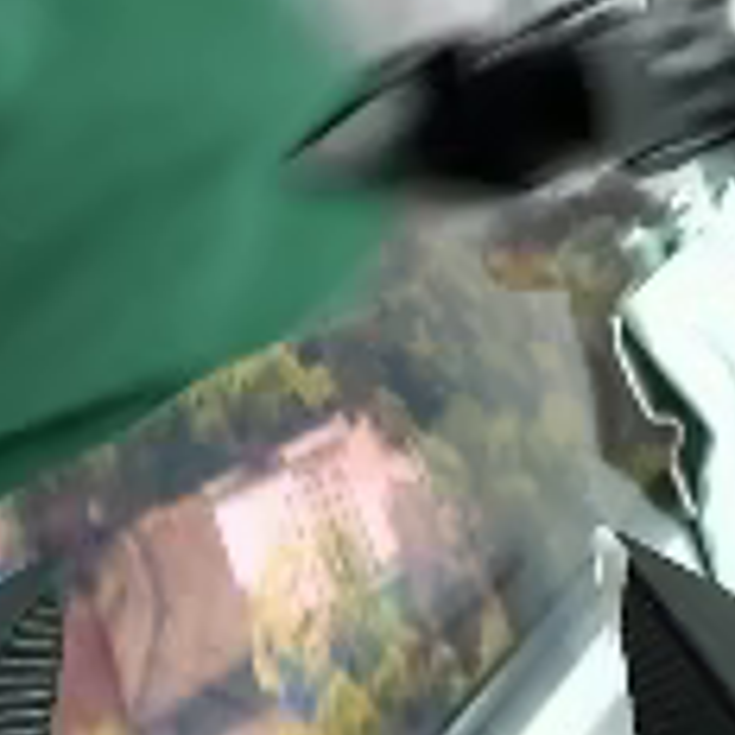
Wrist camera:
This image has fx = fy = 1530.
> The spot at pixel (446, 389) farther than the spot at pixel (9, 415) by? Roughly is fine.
28 centimeters
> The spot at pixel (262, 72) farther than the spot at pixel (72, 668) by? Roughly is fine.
16 centimeters
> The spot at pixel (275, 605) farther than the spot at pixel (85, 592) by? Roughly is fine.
10 centimeters
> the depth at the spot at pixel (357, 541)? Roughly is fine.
70 centimeters
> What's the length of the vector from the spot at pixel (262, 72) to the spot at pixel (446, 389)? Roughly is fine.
20 centimeters
